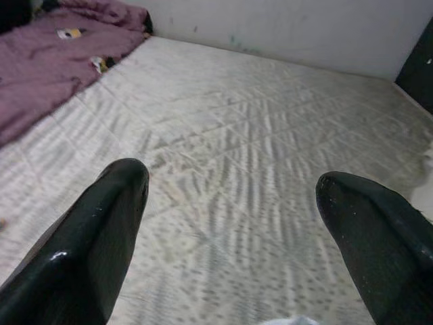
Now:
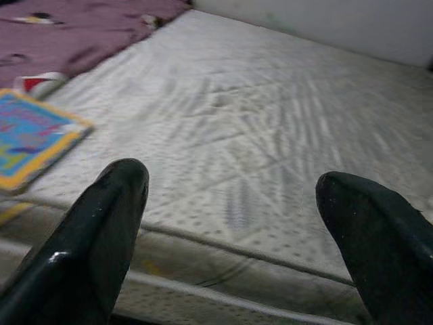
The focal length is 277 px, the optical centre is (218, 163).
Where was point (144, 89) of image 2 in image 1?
[75, 156]
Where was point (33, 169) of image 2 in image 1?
out of view
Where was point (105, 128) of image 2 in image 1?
[19, 220]
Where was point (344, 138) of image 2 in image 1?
[290, 192]
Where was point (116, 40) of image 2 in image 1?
[55, 95]
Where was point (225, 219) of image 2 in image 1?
out of view
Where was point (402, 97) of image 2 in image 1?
[365, 123]
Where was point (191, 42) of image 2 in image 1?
[142, 82]
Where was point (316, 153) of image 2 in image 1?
[254, 220]
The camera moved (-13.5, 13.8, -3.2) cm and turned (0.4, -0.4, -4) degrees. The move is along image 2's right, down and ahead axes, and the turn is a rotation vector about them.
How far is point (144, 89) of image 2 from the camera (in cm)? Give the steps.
In image 1: (75, 156)
Lens distortion: small
Without the rotation = (75, 156) rotated by (-0.4, 0.4, 4) degrees = (78, 148)
Disparity in x = 78 - 144 = -66 px
Pixels from centre = 78 - 218 = -140 px
Depth = (focal length * move right - pixels from centre * move ahead) / disparity = (277 * (-13.5) - (-140) * (-3.2)) / (-66) = (-3739.5 - 448) / (-66) = -4187.5 / (-66) = 63.4 cm
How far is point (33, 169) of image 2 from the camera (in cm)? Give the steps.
In image 1: out of view, so can't triangulate
Depth by eye ~ 37.8 cm
